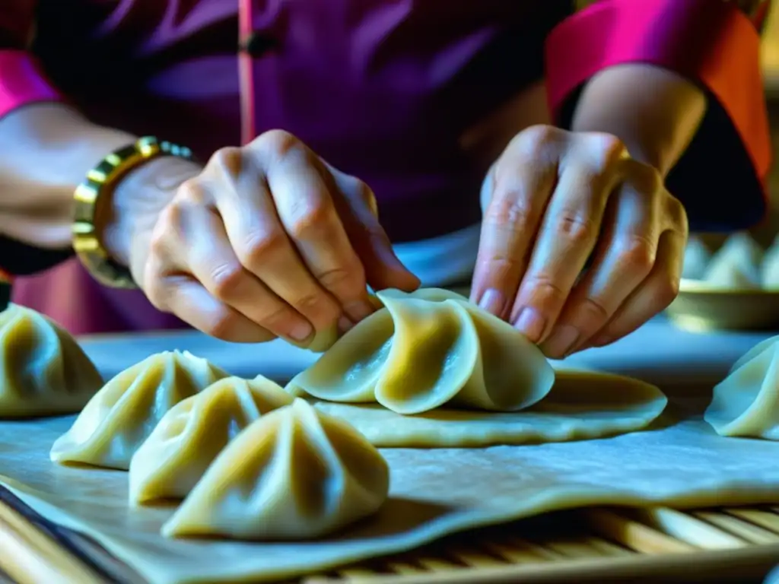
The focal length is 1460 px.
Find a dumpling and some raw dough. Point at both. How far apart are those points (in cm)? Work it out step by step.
Dumpling: at (429, 359), depth: about 59.8 cm
Raw dough: at (524, 426), depth: about 55.6 cm
Gap in the image plane: about 4.2 cm
Depth gap = 59.8 - 55.6 = 4.2 cm
Total distance = sqrt(gap in the image plane^2 + depth gap^2) = sqrt(4.2^2 + 4.2^2) = 5.9 cm
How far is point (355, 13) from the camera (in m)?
0.848
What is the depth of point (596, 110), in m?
0.781
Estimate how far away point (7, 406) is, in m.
0.594
